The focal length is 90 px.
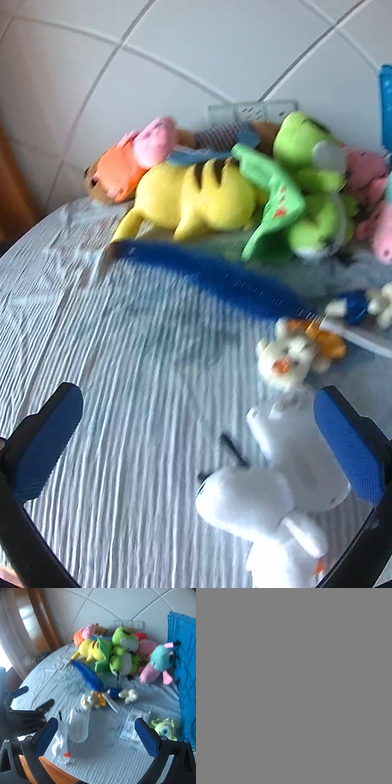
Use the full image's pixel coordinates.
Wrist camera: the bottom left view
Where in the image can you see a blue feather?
[86, 675]

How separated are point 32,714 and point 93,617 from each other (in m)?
0.860

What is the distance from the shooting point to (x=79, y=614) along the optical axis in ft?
2.202

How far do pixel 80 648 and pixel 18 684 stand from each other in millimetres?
1580

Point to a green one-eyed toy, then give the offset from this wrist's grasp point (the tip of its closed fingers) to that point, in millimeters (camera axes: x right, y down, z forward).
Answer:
(165, 729), offset (182, 71, 54)

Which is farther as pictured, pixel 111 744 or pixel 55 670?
pixel 55 670

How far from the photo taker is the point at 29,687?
0.524 m

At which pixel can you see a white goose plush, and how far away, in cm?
(60, 738), 22.7 cm

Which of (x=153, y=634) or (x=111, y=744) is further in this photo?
(x=153, y=634)

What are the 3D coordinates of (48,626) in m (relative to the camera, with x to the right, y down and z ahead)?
(-0.523, -0.646, 0.738)

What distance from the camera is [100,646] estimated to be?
0.318m

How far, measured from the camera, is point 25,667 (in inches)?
47.61

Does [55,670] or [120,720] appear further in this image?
[55,670]

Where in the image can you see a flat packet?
(133, 723)

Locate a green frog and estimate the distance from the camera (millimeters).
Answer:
(122,651), 302 millimeters

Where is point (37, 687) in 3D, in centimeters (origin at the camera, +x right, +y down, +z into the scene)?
(-37.9, 0.2, 50.0)

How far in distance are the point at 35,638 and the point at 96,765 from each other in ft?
4.324

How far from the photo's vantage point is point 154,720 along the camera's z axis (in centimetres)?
25.0

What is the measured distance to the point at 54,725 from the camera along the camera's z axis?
0.312 ft

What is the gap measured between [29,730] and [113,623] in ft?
2.806

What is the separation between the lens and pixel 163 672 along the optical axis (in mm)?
297

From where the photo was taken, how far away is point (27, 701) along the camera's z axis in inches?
17.15
